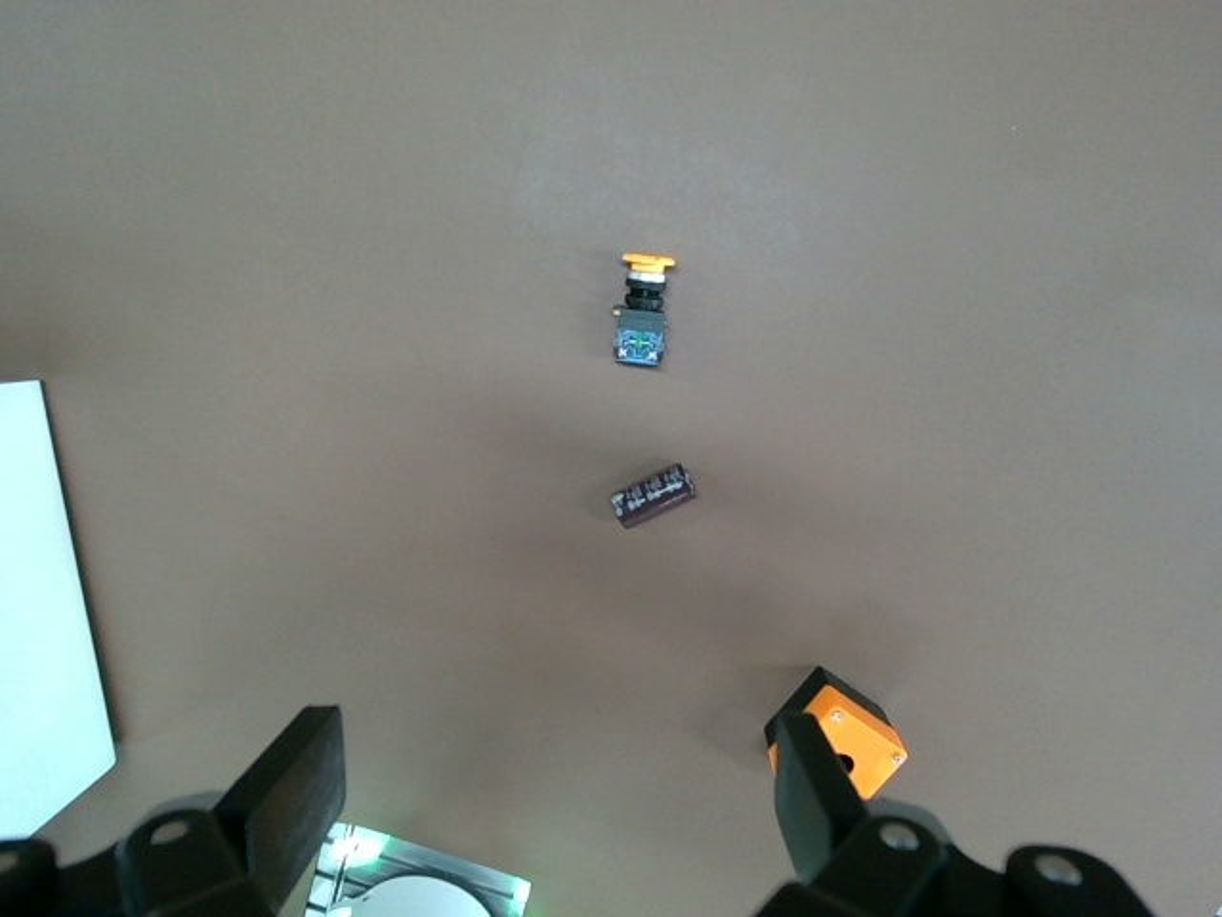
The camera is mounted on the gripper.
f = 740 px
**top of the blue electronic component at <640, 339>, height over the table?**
1.2 inches

